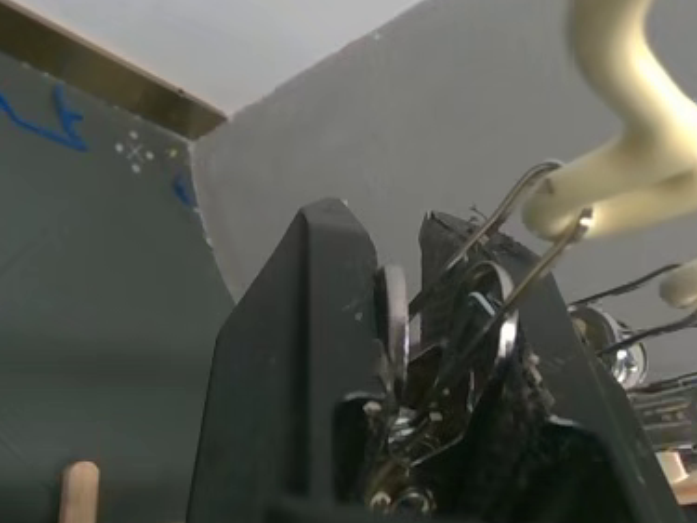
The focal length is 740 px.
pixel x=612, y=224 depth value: 9.2 cm
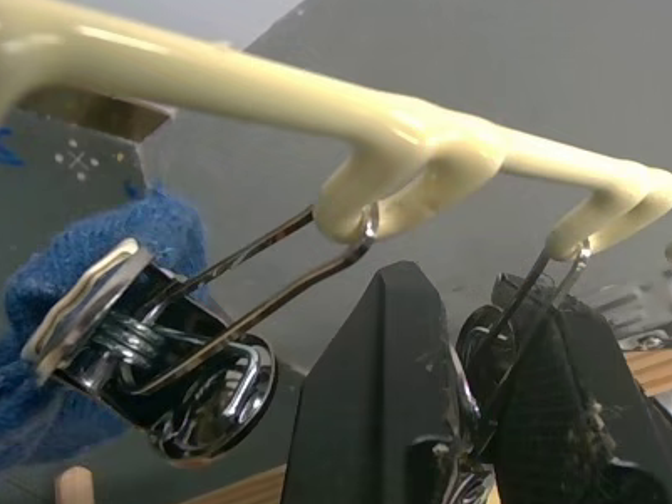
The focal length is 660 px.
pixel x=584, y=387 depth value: 6.7 cm
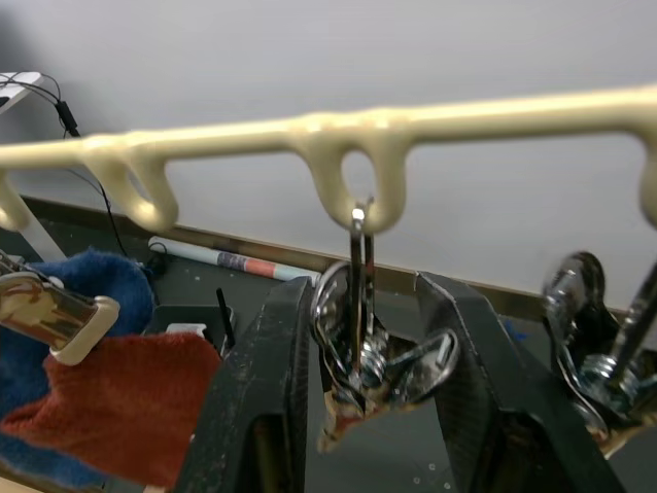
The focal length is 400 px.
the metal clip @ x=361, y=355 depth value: 9.0 cm
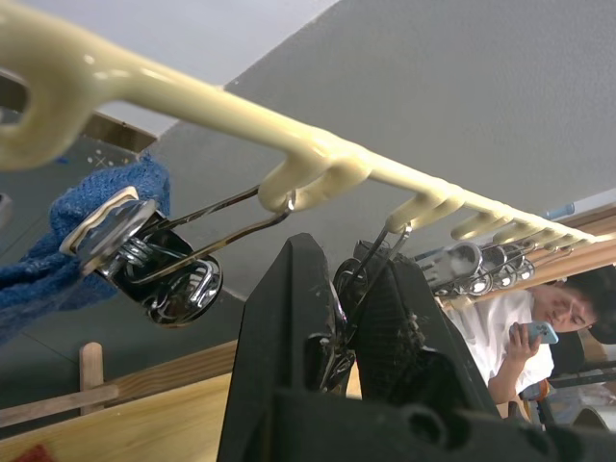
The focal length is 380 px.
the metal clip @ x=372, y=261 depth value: 8.7 cm
